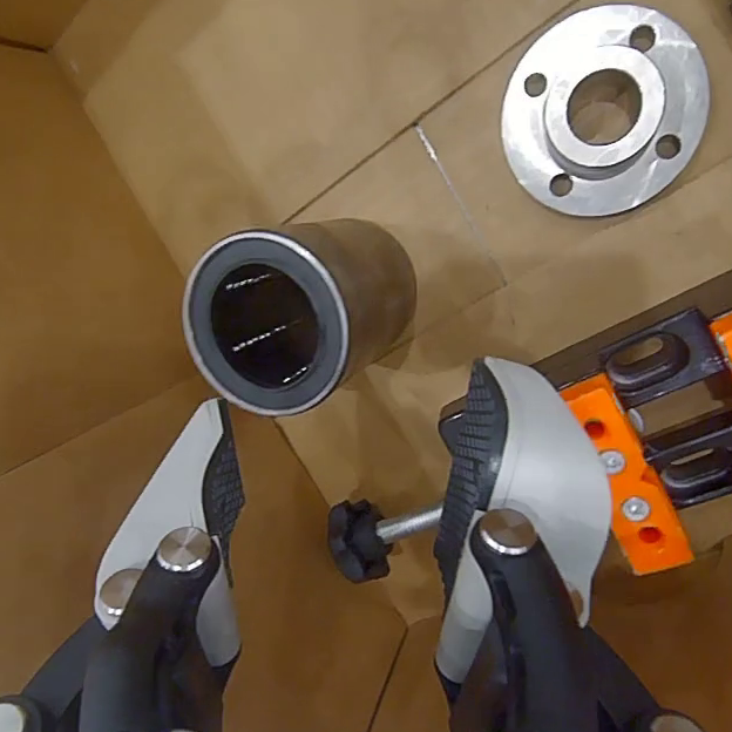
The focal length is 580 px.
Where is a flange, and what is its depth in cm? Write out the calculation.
Location: (605, 102)
Edges: (605, 5), (605, 215)
Size in pixels = 215 - 5 = 210 px
Real size ≈ 6.2 cm
Depth = focal length · real size / size in pixels = 580 · 6.2 / 210 = 17.1 cm
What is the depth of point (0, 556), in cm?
15.2
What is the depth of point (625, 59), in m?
0.160
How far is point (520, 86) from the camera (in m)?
0.174
